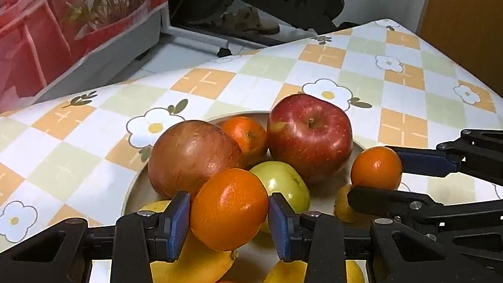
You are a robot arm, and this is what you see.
Pulled directly away from the camera, would the orange at (230,206) lead the way ahead of the green apple at (279,176)?
1: yes
2: no
2
Suppose a light puff of air blows the red apple at (308,135) slightly toward the camera's left. Do the red apple at (308,135) and the orange at (230,206) end up closer together or further apart?
1: closer together
2: further apart
1
Which edge should a side-to-side scan start from, right or left, if the orange at (230,206) is meant to come after the red apple at (308,135)?
1: left
2: right
2
